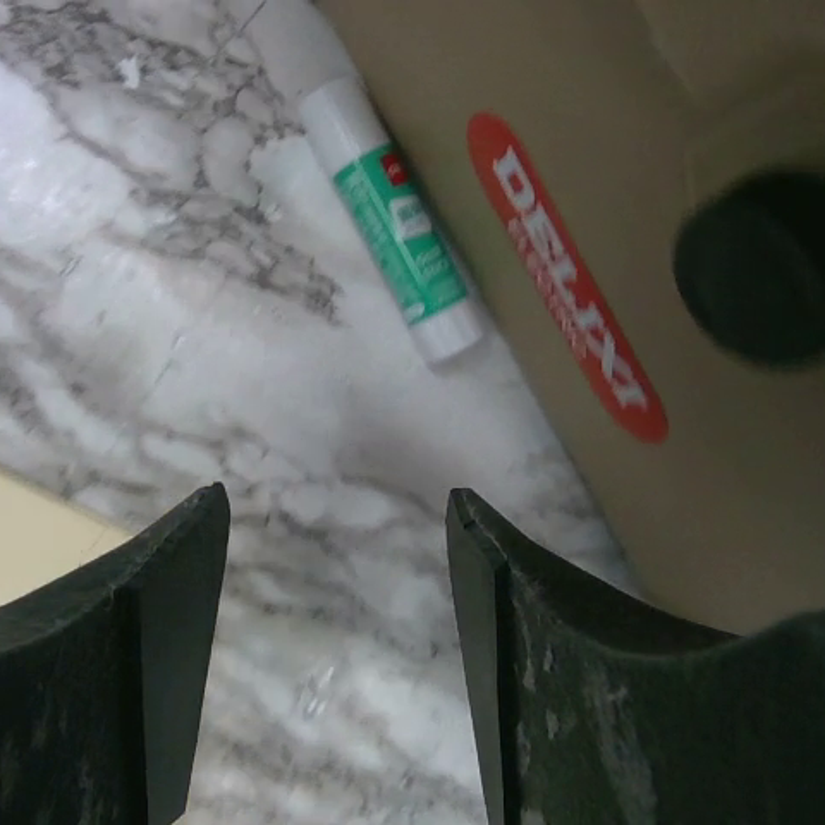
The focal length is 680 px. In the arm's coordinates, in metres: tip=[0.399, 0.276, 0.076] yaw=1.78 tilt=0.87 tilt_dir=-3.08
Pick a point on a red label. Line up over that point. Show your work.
Red label: pixel (545, 244)
Where the gripper would land: (311, 479)
Error right in the image ~ 0.043 m
Error up in the image ~ 0.055 m
Image right, in the arm's axes = (cos(yaw), sin(yaw)) = (cos(1.78), sin(1.78)) = (-0.208, 0.978)
Image up, in the arm's axes = (-sin(yaw), cos(yaw)) = (-0.978, -0.208)
Move = error right * image right + error up * image up = 0.043 * (-0.208, 0.978) + 0.055 * (-0.978, -0.208) = (-0.063, 0.031) m
Target = tip + move = (0.399, 0.276) + (-0.063, 0.031) = (0.336, 0.307) m
Distance to move = sqrt((-0.063)**2 + 0.031**2) = 0.070 m
Lined up to begin with (within 0.02 m)? 0.070 >= 0.02, so no
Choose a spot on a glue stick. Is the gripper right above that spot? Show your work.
Glue stick: pixel (349, 141)
Where the gripper would land: (311, 479)
Error right in the image ~ 0.010 m
Error up in the image ~ 0.094 m
Image right, in the arm's axes = (cos(yaw), sin(yaw)) = (cos(1.78), sin(1.78)) = (-0.208, 0.978)
Image up, in the arm's axes = (-sin(yaw), cos(yaw)) = (-0.978, -0.208)
Move = error right * image right + error up * image up = 0.010 * (-0.208, 0.978) + 0.094 * (-0.978, -0.208) = (-0.094, -0.010) m
Target = tip + move = (0.399, 0.276) + (-0.094, -0.010) = (0.305, 0.266) m
Distance to move = sqrt((-0.094)**2 + (-0.010)**2) = 0.095 m
Lined up (within 0.02 m)? 0.095 >= 0.02, so no
